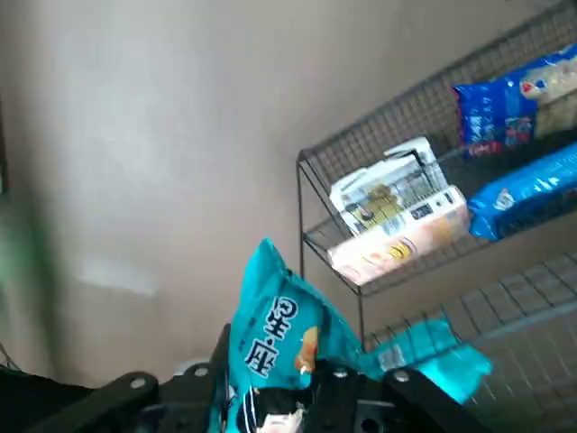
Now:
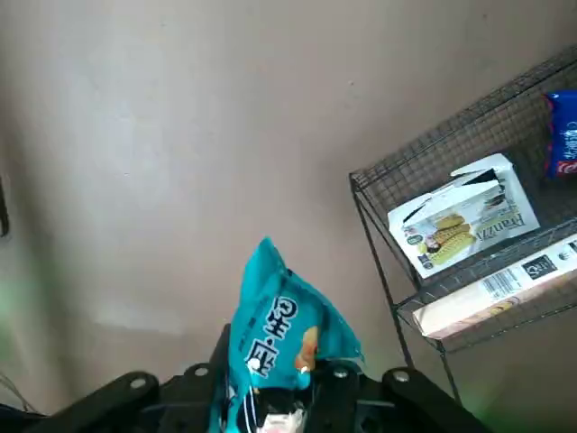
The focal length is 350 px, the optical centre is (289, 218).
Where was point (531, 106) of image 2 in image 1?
[449, 98]
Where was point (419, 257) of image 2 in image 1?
[356, 224]
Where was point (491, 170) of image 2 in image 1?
[414, 150]
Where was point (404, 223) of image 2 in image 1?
[342, 192]
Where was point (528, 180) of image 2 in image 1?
[450, 162]
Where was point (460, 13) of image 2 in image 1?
[388, 19]
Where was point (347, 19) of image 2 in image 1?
[298, 19]
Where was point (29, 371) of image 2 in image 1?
[16, 327]
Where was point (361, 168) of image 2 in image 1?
[310, 147]
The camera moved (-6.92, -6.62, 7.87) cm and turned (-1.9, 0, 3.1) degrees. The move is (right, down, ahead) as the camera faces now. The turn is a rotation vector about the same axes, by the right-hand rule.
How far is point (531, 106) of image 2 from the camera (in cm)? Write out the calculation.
Same point in image 1: (449, 98)
Lens distortion: small
With the camera's turn undone = (449, 98) rotated by (1.9, 0, -3.1) degrees = (444, 76)
Disparity in x = 444 - 531 = -87 px
Pixels from centre = 444 - 289 = 155 px
Depth = (focal length * move right - pixels from centre * move ahead) / disparity = (350 * (-6.92) - 155 * 7.87) / (-87) = (-2422 - 1219.85) / (-87) = -3641.85 / (-87) = 41.9 cm
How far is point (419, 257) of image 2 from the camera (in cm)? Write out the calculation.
Same point in image 1: (356, 224)
Lens distortion: small
With the camera's turn undone = (356, 224) rotated by (1.9, 0, -3.1) degrees = (356, 209)
Disparity in x = 356 - 419 = -63 px
Pixels from centre = 356 - 289 = 67 px
Depth = (focal length * move right - pixels from centre * move ahead) / disparity = (350 * (-6.92) - 67 * 7.87) / (-63) = (-2422 - 527.29) / (-63) = -2949.29 / (-63) = 46.8 cm
